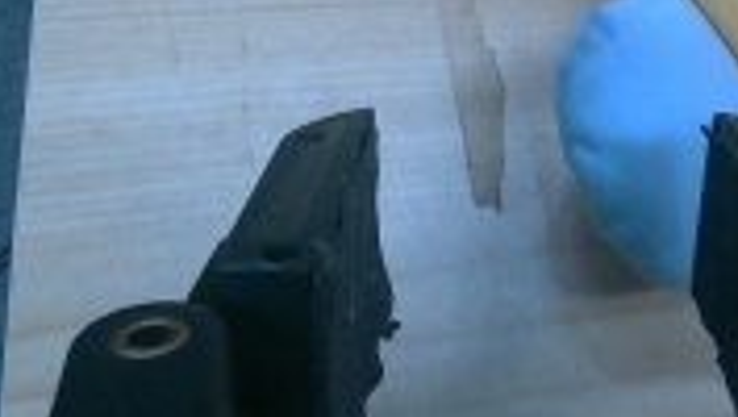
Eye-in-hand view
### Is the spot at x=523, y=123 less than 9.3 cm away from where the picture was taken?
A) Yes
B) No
B

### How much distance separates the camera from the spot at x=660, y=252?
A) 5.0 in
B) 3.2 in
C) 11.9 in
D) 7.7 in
A

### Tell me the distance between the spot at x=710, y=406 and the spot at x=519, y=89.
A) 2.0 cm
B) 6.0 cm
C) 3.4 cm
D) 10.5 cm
B

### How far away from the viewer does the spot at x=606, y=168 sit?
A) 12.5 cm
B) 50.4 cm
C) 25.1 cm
A

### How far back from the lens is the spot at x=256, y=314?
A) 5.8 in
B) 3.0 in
B

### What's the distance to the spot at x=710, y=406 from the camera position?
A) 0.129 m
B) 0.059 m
A

